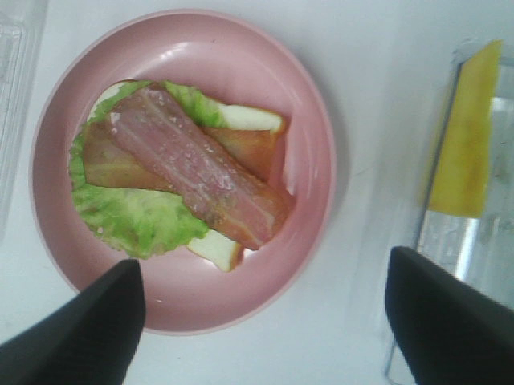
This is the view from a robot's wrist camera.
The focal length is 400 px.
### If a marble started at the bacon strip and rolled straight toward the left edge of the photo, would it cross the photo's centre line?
No.

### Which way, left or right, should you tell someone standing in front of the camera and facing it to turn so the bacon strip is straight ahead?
Right.

